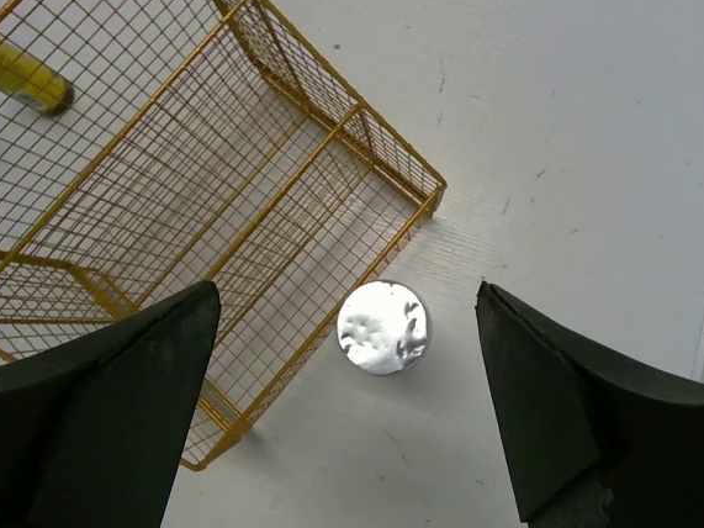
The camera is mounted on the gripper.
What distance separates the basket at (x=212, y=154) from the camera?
Close to 18.6 inches.

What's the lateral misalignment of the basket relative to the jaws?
My estimate is 5.8 inches left.

